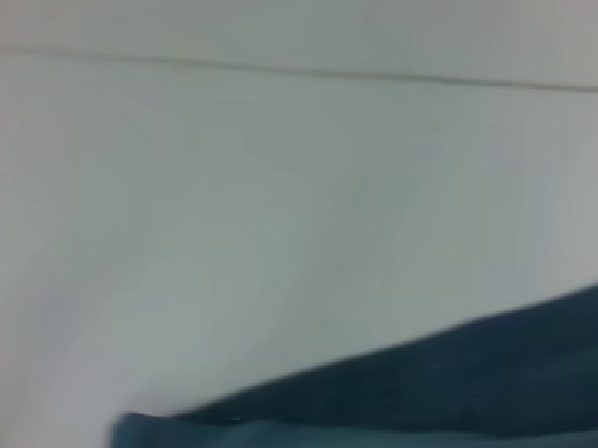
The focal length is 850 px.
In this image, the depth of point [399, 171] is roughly 0.424 m.
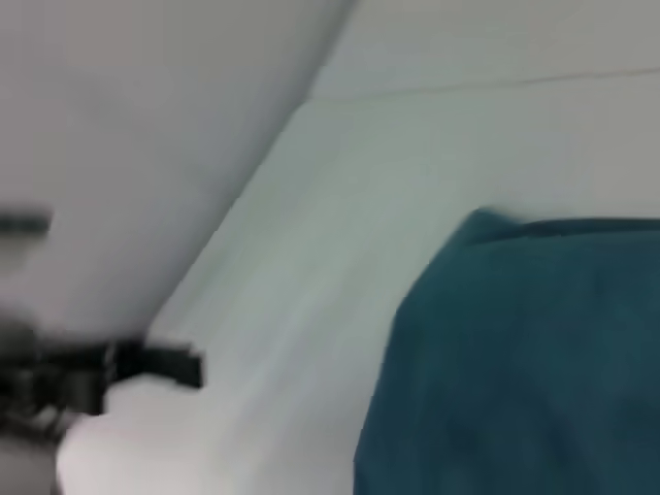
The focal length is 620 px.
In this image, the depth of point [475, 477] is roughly 0.327 m.
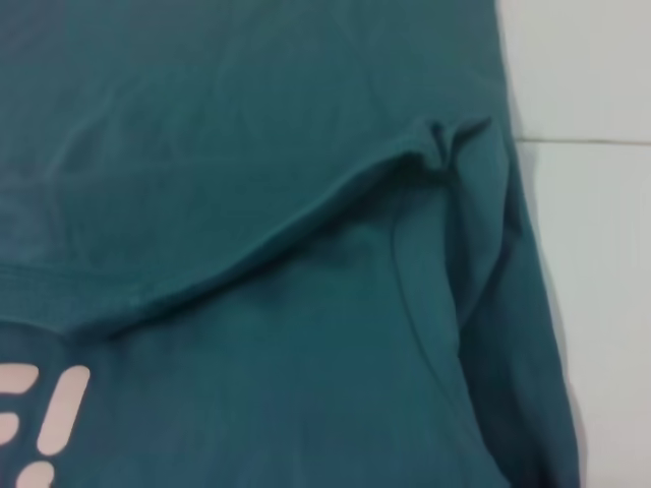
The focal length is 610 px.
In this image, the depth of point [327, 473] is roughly 0.218 m.
